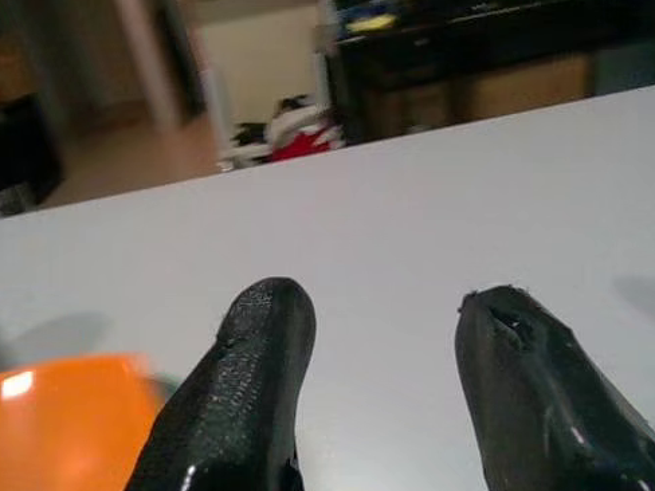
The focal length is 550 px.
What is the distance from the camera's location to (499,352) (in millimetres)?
78

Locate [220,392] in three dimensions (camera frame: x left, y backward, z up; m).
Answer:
(0.013, -0.065, -0.017)

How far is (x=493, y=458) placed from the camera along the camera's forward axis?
0.078 m

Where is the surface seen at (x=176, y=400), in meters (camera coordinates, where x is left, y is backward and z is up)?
(0.019, -0.067, -0.019)

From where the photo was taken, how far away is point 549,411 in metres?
0.063

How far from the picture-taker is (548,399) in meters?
0.064

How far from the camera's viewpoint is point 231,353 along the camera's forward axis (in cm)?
7.1

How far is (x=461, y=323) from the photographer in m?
0.103

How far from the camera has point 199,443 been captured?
0.192 feet

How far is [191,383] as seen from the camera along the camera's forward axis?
0.068m

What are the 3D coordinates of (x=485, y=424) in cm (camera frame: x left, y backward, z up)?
(-2.4, -8.3, -2.8)

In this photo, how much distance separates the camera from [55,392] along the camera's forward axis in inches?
10.40
